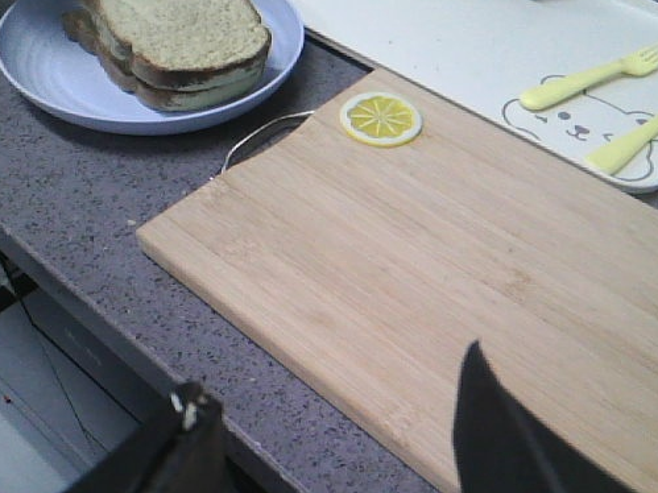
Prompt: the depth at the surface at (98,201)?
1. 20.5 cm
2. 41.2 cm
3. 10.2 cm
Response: 2

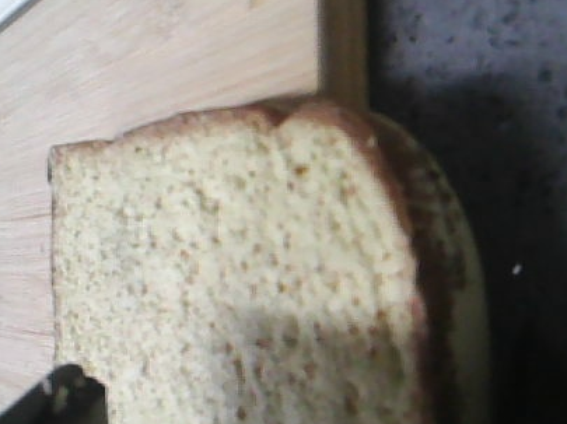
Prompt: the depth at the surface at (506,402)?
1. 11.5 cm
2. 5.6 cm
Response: 1

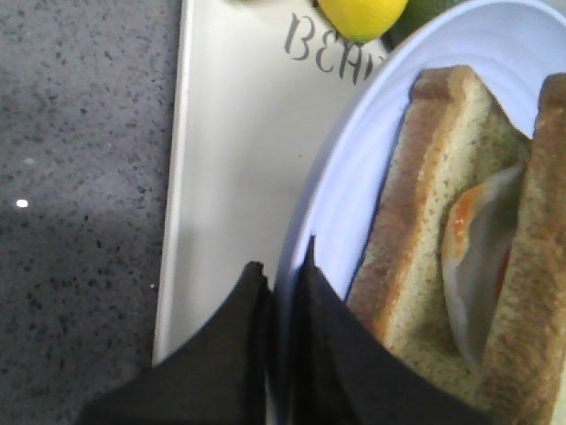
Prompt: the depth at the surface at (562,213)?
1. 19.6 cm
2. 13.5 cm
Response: 2

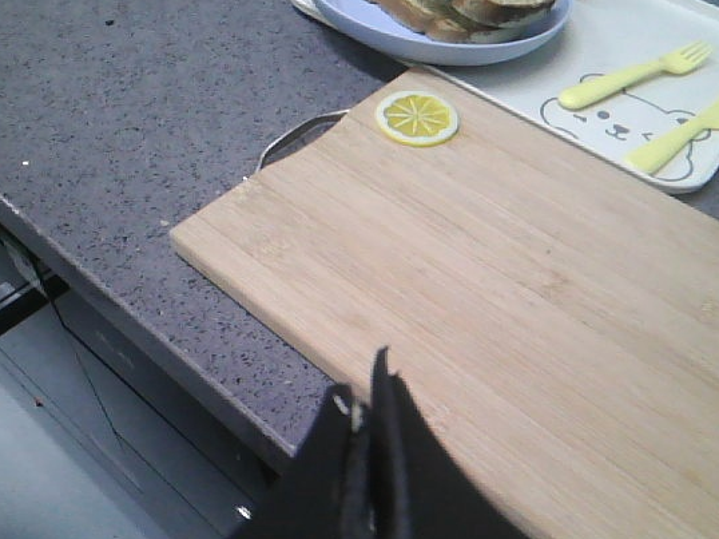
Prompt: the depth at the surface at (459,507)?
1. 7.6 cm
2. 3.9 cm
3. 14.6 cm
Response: 1

